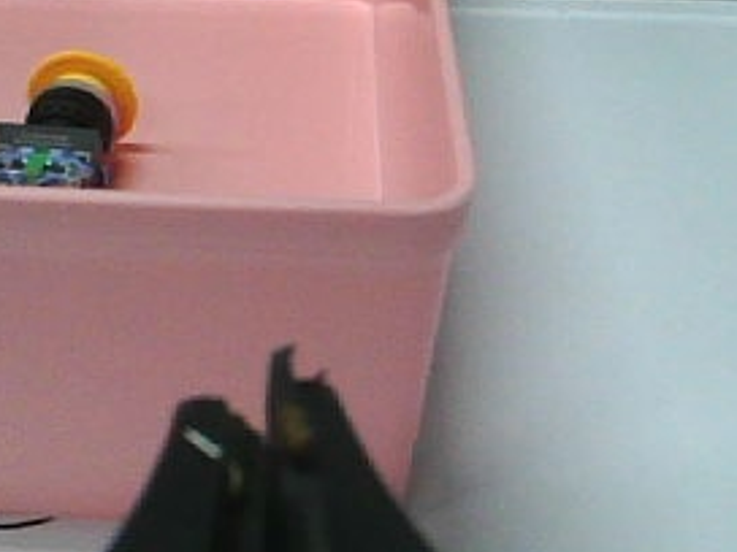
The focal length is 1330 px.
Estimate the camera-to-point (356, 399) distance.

Roughly 30.3 cm

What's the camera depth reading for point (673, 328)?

Roughly 40.9 cm

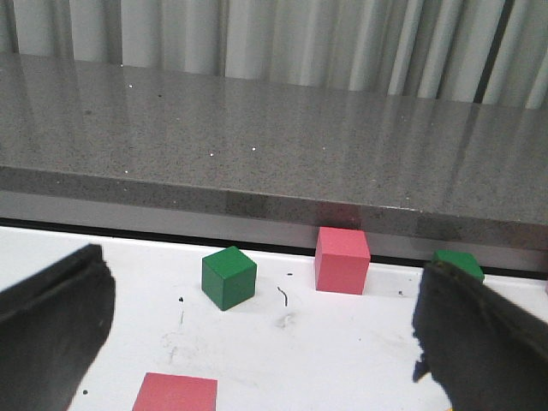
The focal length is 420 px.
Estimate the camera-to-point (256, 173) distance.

Roughly 61.4 cm

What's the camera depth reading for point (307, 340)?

Roughly 46.8 cm

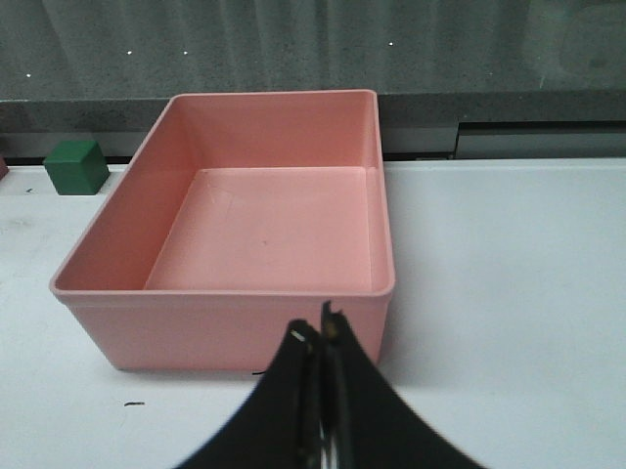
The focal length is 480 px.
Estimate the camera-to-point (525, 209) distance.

Roughly 53.6 cm

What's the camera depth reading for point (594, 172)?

Roughly 58.2 cm

